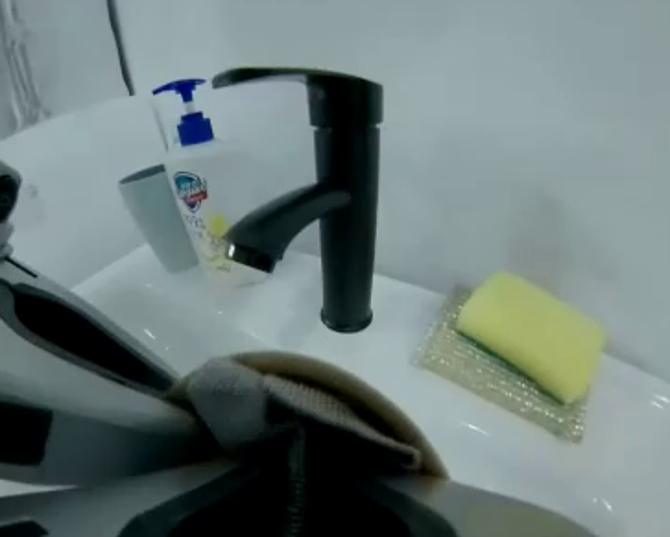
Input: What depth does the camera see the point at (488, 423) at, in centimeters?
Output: Approximately 16.1 centimeters
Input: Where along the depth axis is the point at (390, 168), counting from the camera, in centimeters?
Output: Approximately 25.2 centimeters
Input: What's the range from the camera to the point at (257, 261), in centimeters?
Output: Approximately 11.5 centimeters
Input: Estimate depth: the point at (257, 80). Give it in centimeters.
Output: Approximately 8.6 centimeters
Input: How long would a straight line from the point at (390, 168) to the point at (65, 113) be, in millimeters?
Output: Approximately 532 millimeters
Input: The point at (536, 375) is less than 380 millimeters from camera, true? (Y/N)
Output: Y
